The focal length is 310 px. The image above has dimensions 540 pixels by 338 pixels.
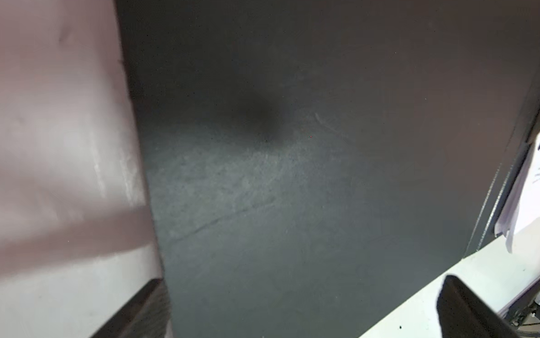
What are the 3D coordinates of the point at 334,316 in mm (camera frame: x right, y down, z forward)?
(40, 83, 197)

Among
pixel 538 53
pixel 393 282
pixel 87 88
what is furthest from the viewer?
pixel 393 282

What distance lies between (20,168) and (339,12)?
0.321 feet

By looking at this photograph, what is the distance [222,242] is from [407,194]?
0.339 feet

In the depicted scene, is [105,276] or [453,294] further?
[105,276]

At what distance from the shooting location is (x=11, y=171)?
83 millimetres

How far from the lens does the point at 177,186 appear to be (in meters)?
0.10

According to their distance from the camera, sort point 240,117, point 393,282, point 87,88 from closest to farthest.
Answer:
point 87,88
point 240,117
point 393,282

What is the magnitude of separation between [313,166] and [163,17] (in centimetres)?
7.4

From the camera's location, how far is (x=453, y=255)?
253 millimetres

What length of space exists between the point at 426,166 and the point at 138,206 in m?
0.14

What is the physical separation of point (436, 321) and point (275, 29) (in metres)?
0.34

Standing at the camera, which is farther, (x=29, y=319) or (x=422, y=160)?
(x=422, y=160)

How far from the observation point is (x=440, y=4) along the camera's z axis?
0.11 meters

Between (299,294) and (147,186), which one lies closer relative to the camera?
(147,186)

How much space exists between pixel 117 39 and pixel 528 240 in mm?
470

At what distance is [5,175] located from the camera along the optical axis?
8.3 cm

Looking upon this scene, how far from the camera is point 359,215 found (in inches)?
6.03

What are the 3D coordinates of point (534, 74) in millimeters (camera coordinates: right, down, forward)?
(168, -55, 173)

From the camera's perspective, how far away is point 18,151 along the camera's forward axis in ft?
0.27

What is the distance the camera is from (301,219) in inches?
5.40

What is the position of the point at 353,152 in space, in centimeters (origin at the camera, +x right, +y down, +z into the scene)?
(3.6, -0.7, 12.9)

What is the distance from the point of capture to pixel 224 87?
93mm
